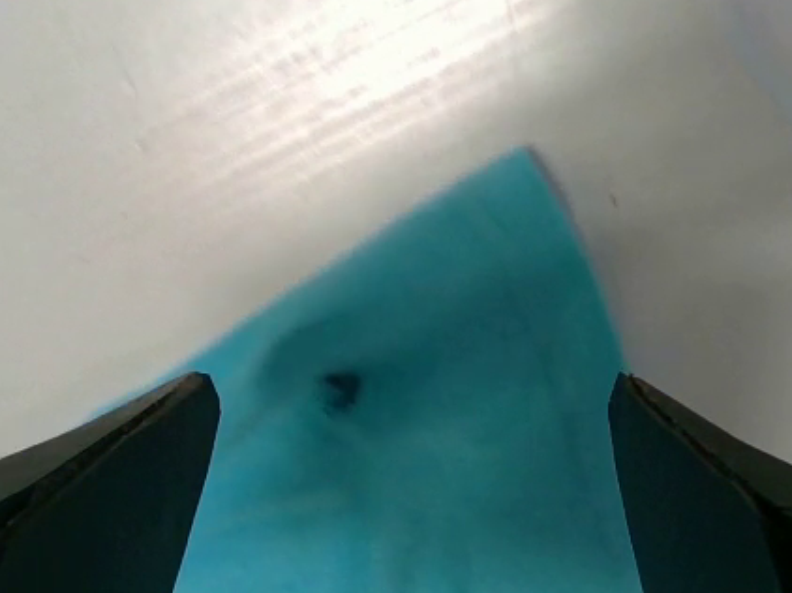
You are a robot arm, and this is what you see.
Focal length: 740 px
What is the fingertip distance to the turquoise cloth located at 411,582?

2.9 inches

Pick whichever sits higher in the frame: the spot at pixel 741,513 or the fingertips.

the fingertips

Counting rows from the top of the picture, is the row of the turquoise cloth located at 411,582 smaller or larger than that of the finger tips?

larger

